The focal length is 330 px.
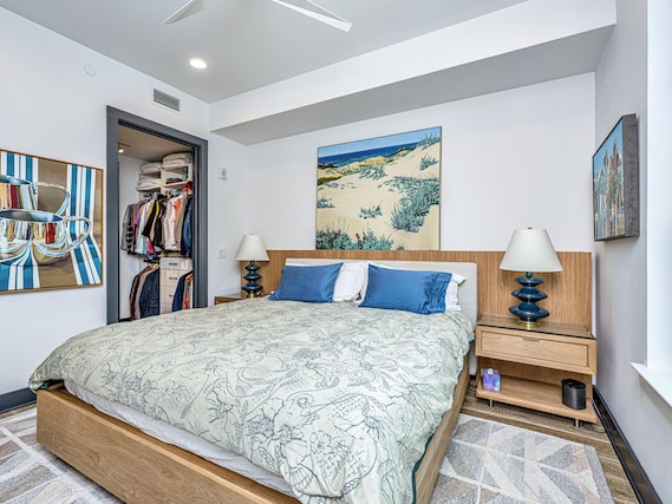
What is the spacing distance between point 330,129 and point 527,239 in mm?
2266

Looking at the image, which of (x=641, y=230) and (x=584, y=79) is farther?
(x=584, y=79)

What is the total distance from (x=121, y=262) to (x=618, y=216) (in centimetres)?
539

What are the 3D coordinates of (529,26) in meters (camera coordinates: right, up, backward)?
(1.25, 1.46, -2.14)

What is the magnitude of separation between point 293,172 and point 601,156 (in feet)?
9.18

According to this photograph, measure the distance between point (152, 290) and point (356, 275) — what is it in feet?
9.74

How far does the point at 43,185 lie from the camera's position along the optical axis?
8.01 ft

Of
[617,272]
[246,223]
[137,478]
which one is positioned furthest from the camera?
[246,223]

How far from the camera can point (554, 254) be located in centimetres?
226

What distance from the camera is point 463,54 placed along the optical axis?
7.67 ft

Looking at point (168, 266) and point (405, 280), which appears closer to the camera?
point (405, 280)

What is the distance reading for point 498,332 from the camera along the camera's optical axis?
7.45 ft

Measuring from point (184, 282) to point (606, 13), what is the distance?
4.37 m

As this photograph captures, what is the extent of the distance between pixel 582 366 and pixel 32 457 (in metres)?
3.12

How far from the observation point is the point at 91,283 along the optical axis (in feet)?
8.91

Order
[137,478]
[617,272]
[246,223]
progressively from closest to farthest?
[137,478] → [617,272] → [246,223]

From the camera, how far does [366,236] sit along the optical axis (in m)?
3.32

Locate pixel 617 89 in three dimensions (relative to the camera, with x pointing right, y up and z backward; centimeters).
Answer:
(162, 94, -191)

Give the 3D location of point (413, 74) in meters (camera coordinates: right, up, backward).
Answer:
(0.59, 1.35, -2.51)

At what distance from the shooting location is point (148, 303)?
437cm

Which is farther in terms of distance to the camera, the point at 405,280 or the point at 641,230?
the point at 405,280

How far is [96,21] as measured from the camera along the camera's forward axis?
2389 millimetres

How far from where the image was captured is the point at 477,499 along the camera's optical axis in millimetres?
1423
